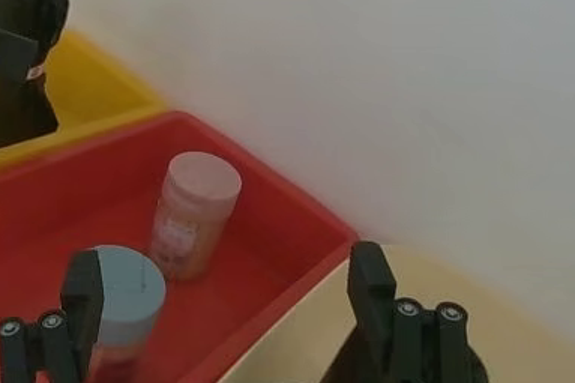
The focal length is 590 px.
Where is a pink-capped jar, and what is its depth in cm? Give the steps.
Pixel: (201, 185)
Endpoints: (157, 204), (222, 228)
Apparent size = sqrt((222 - 157)^2 + (228 - 204)^2) = 69 px
Physical size ≈ 4.5 cm
Distance from the camera = focal length * physical size / apparent size = 590 * 4.5 / 69 = 38.5 cm
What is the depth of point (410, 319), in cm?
14.8
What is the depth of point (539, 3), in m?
0.320
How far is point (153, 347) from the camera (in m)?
0.363
